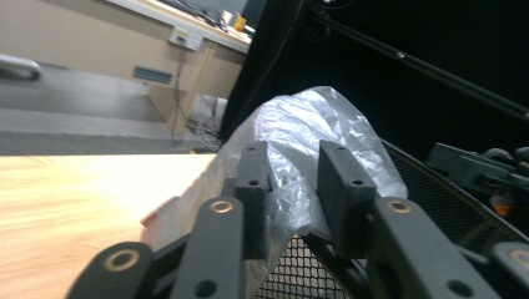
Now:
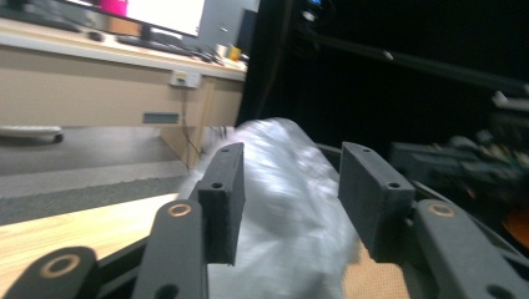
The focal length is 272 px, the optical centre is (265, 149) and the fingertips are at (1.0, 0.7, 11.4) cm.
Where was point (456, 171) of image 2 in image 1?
[503, 178]
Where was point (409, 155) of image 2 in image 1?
[458, 158]
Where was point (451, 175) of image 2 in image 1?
[498, 181]
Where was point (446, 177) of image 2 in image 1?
[491, 183]
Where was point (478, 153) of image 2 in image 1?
[518, 167]
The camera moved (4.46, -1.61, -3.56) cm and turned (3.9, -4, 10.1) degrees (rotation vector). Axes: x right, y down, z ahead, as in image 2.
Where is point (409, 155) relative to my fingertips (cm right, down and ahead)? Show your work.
Same point in image 1: (458, 158)
Lens distortion: small
Without the rotation = (458, 158) rotated by (-3.9, 4, -10.1) degrees = (488, 140)
Shift in x = 488 − 409 = 79 px
Pixels from centre = 488 − 265 = 223 px
Depth = (focal length × move right − pixels from centre × move ahead) / shift = (272 × 4.46 − 223 × (-3.56)) / 79 = (1213.12 − (-793.88)) / 79 = 2007 / 79 = 25.4 cm
Right of the camera = (x − centre x) × depth / focal length = (409 − 265) × 25.4 / 272 = 13.4 cm
Down from the camera = (y − centre y) × depth / focal length = (155 − 149) × 25.4 / 272 = 0.6 cm
From the fingertips = (right, down, depth) − fingertips = (13.4, 0.6, 25.4) − (1.0, 0.7, 11.4) = (12.4, -0.1, 14.0) cm
Between the fingers? no
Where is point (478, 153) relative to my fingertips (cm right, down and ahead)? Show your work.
Same point in image 1: (518, 167)
Lens distortion: small
Without the rotation = (518, 167) rotated by (-3.9, 4, -10.1) degrees = (557, 138)
Shift in x = 557 − 478 = 79 px
Pixels from centre = 557 − 265 = 292 px
Depth = (focal length × move right − pixels from centre × move ahead) / shift = (272 × 4.46 − 292 × (-3.56)) / 79 = (1213.12 − (-1039.52)) / 79 = 2252.64 / 79 = 28.5 cm
Right of the camera ≈ 22.6 cm
Down from the camera ≈ 0.5 cm
From the fingertips = (right, down, depth) − fingertips = (22.6, 0.5, 28.5) − (1.0, 0.7, 11.4) = (21.6, -0.2, 17.1) cm
Between the fingers? no
